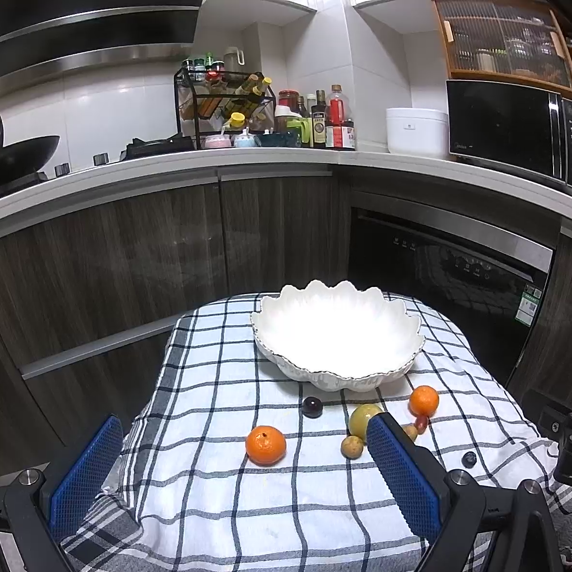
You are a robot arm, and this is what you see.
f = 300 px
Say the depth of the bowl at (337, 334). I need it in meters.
It's roughly 0.528 meters from the lens.
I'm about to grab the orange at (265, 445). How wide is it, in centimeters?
It measures about 4.6 centimeters.
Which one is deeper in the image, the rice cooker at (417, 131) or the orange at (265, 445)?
It would be the rice cooker.
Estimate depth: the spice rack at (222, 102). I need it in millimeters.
Roughly 862 millimeters.
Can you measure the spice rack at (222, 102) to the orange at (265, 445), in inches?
I'd say 44.0 inches.
